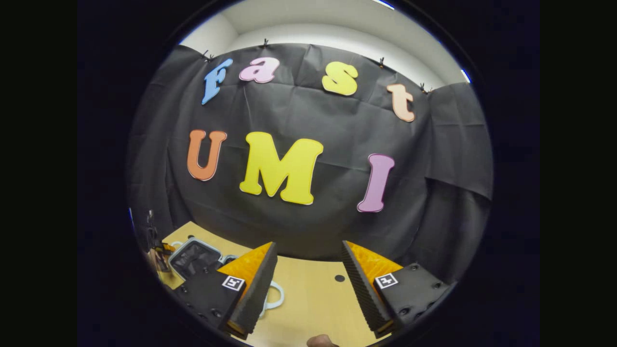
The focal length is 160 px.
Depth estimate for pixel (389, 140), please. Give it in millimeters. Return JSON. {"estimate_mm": 687}
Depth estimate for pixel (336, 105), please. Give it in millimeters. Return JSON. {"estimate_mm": 659}
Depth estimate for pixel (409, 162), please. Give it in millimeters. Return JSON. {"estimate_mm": 726}
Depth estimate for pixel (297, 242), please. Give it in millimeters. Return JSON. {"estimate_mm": 812}
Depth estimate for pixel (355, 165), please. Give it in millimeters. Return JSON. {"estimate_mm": 712}
